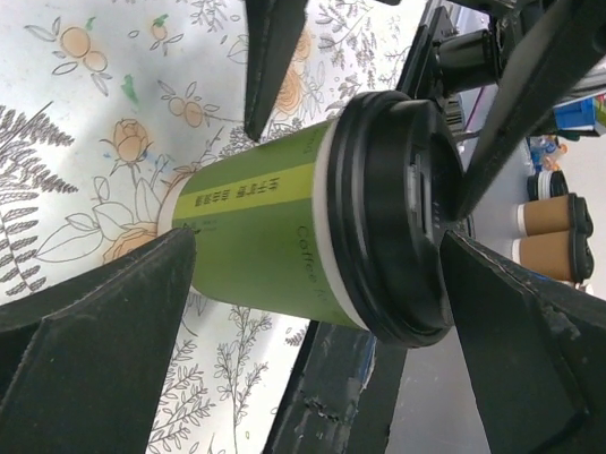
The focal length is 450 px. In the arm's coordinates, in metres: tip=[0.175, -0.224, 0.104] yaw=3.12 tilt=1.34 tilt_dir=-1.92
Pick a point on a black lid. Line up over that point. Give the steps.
Black lid: at (394, 165)
Spot straight below the gripper: (317, 240)
Gap right in the picture ≈ -0.010 m, ignoring height (the point only appears right of the landing spot because of the viewpoint)
Gap up in the picture ≈ 0.016 m
Picture right, in the arm's axes = (cos(yaw), sin(yaw)) = (cos(3.12), sin(3.12)) = (-1.000, 0.022)
Picture up, in the arm's axes = (-sin(yaw), cos(yaw)) = (-0.022, -1.000)
Move = gap right * picture right + gap up * picture up = -0.010 * (-1.000, 0.022) + 0.016 * (-0.022, -1.000) = (0.010, -0.016) m
Goal = tip + move = (0.175, -0.224) + (0.010, -0.016) = (0.185, -0.240) m
Length of the move = sqrt(0.010^2 + (-0.016)^2) = 0.019 m
Lined up to begin with (within 0.02 m)? 0.019 < 0.02, so yes
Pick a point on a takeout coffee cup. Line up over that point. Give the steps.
Takeout coffee cup: at (319, 224)
Spot straight below the gripper: (317, 240)
Gap right in the picture ≈ -0.015 m
Gap up in the picture ≈ 0.001 m
Picture right, in the arm's axes = (cos(yaw), sin(yaw)) = (cos(3.12), sin(3.12)) = (-1.000, 0.022)
Picture up, in the arm's axes = (-sin(yaw), cos(yaw)) = (-0.022, -1.000)
Move = gap right * picture right + gap up * picture up = -0.015 * (-1.000, 0.022) + 0.001 * (-0.022, -1.000) = (0.015, -0.001) m
Goal = tip + move = (0.175, -0.224) + (0.015, -0.001) = (0.190, -0.225) m
Length of the move = sqrt(0.015^2 + (-0.001)^2) = 0.015 m
Lined up to begin with (within 0.02 m)? 0.015 < 0.02, so yes
